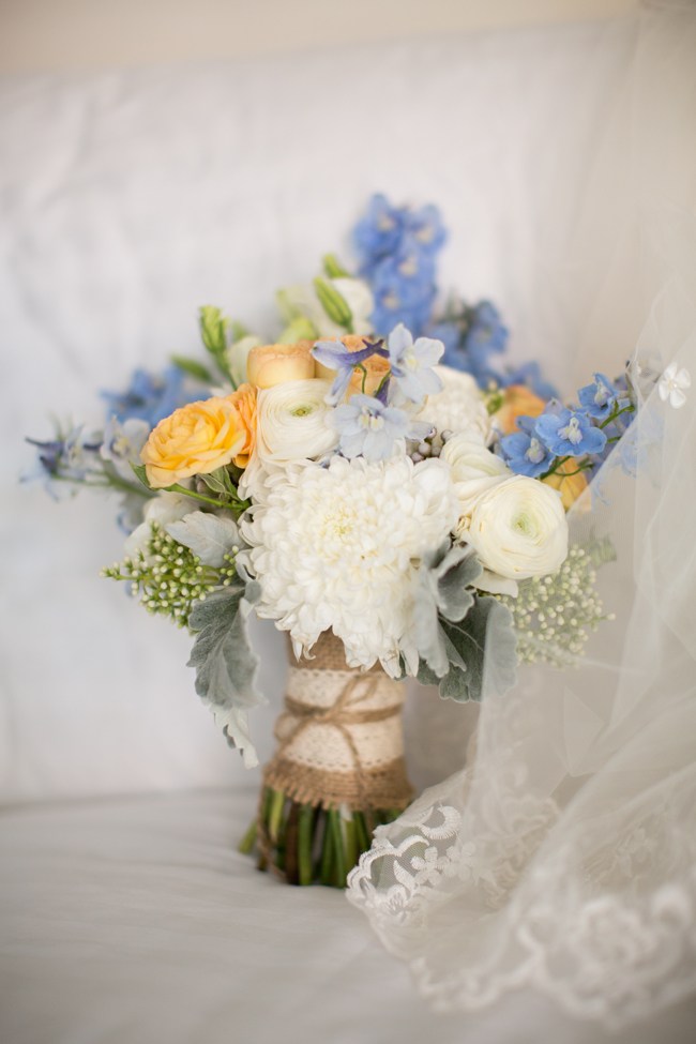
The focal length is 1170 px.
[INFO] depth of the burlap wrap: 648mm
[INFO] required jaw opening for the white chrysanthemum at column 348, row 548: 105mm
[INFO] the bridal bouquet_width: 279mm
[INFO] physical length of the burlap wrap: 97mm
